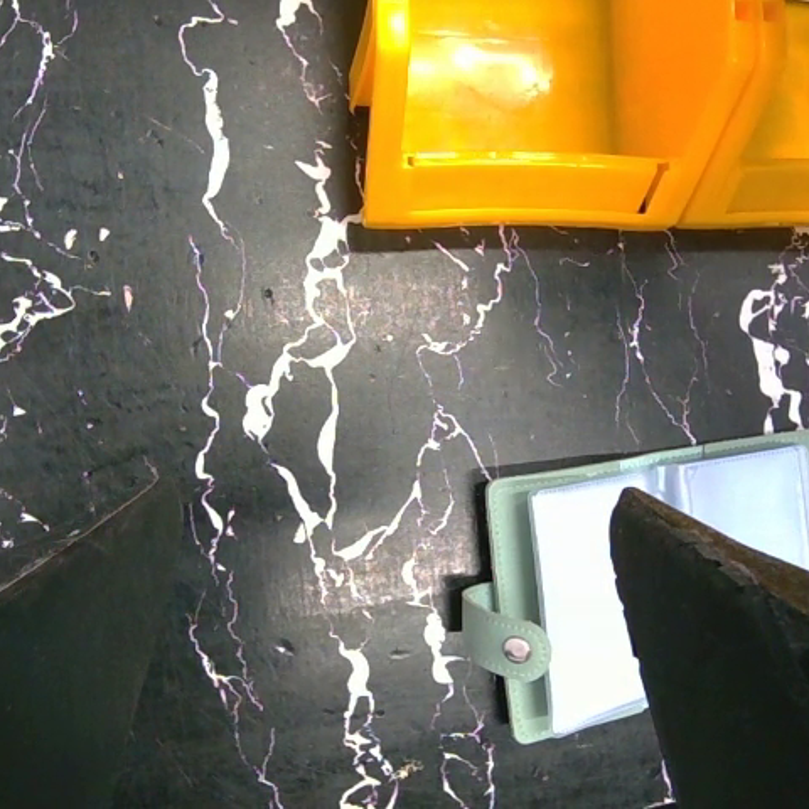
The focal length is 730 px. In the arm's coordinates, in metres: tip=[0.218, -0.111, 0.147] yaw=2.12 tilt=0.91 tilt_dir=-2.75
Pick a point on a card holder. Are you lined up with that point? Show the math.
Card holder: at (506, 641)
Spot straight below the gripper: (325, 464)
Offset right in the picture ~ 0.061 m
Offset up in the picture ~ -0.062 m
Picture right, in the arm's axes = (cos(yaw), sin(yaw)) = (cos(2.12), sin(2.12)) = (-0.522, 0.853)
Picture up, in the arm's axes = (-sin(yaw), cos(yaw)) = (-0.853, -0.522)
Move = offset right * picture right + offset up * picture up = 0.061 * (-0.522, 0.853) + (-0.062) * (-0.853, -0.522) = (0.021, 0.084) m
Goal = tip + move = (0.218, -0.111) + (0.021, 0.084) = (0.239, -0.027) m
Length of the move = sqrt(0.021**2 + 0.084**2) = 0.087 m
Lined up (within 0.02 m)? 0.087 >= 0.02, so no
